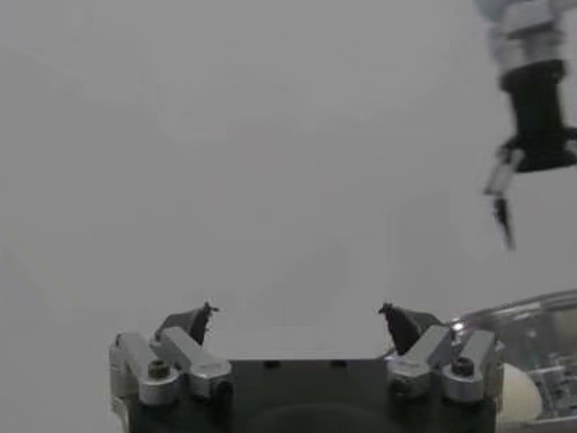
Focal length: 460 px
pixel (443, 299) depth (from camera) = 73 cm.
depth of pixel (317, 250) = 70 cm.
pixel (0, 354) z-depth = 62 cm.
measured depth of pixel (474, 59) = 81 cm.
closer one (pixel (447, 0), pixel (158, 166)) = Pixel (158, 166).
